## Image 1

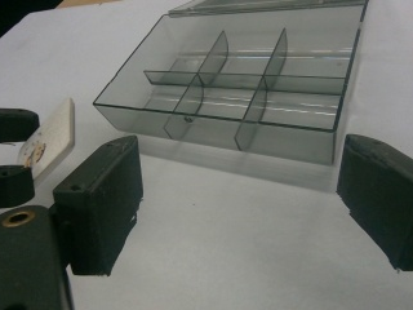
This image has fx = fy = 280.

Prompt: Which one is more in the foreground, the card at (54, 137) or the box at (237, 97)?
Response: The card.

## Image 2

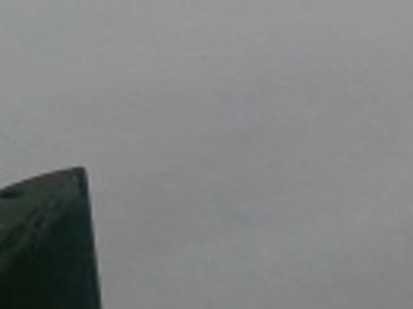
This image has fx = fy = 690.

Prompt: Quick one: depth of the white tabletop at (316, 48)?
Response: 166 mm.

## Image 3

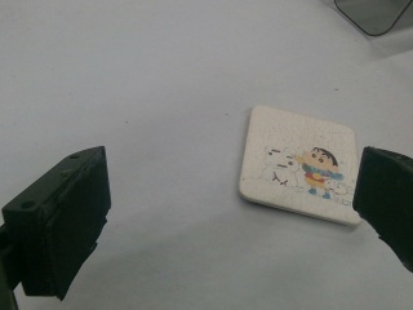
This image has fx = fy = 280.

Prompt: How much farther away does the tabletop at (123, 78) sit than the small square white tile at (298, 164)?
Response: 26 mm.

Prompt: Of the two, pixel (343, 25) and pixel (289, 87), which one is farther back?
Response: Pixel (343, 25).

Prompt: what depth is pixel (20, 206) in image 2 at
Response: 86 mm.

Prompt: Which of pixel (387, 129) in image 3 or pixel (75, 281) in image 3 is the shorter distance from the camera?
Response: Pixel (75, 281) in image 3.

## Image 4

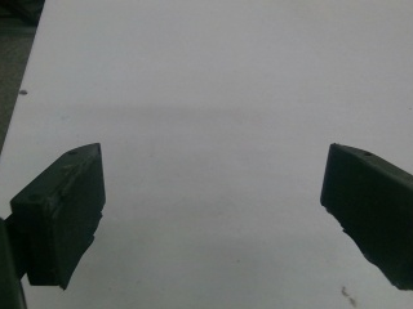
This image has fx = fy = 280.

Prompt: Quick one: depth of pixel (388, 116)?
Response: 191 mm.

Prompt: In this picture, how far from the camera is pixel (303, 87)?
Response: 192 mm.

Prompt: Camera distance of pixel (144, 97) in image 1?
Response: 274 mm.

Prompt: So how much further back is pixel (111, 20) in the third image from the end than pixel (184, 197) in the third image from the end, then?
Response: 31 mm.

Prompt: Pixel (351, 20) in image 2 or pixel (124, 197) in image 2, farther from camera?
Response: Pixel (351, 20) in image 2.

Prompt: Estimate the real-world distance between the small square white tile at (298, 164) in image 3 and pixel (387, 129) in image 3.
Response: 68 mm.

